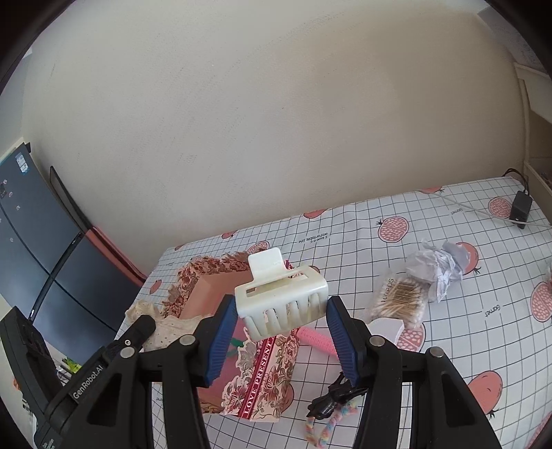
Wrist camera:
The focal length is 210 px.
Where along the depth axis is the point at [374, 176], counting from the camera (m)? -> 0.468 meters
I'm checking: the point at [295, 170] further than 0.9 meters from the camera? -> no
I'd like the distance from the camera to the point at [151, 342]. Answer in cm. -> 15.0 centimeters
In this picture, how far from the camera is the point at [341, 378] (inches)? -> 8.7 inches
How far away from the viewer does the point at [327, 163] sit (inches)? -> 19.0 inches
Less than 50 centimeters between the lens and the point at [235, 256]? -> yes
